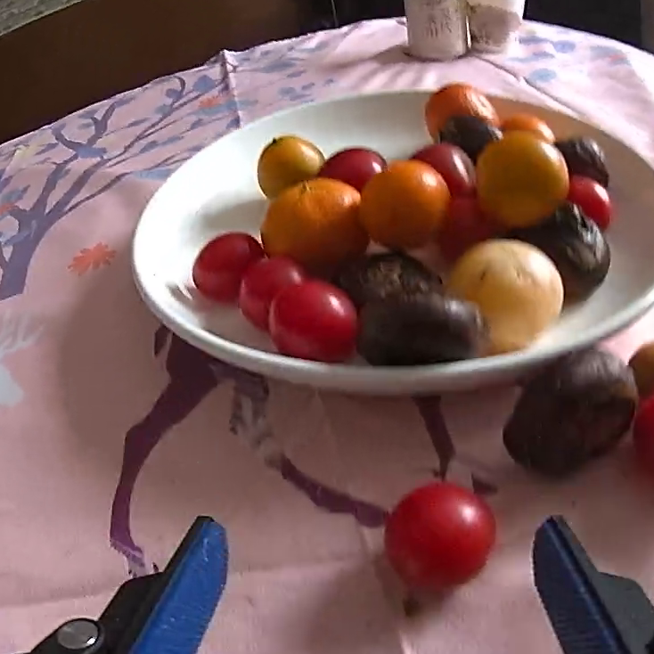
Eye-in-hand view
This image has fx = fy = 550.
<question>Should a person facing the camera turn right to look at the can @ 433,1? Format: JSON</question>
<answer>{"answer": "no"}</answer>
<question>To guide a person at the camera from the red tomato @ 438,540 to the dark wrinkled fruit @ 572,415, do I say go right or left? Format: JSON</question>
<answer>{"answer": "right"}</answer>
<question>Which image half, left or right, should the arm drop a lid in so it shares a side with the red tomato @ 438,540? Format: JSON</question>
<answer>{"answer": "right"}</answer>
<question>Trimming the image upward from its lower edge, which of the dark wrinkled fruit @ 572,415 or the red tomato @ 438,540 is the last to be trimmed off? Format: JSON</question>
<answer>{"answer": "the dark wrinkled fruit"}</answer>
<question>Is the claim 'the can @ 433,1 is nearer the camera than the red tomato @ 438,540' false? Format: JSON</question>
<answer>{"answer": "yes"}</answer>
<question>If a hook dragged the white plate @ 210,198 horizontally until it reached the nearer side edge of the picture, would it move right or left? Format: JSON</question>
<answer>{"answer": "left"}</answer>
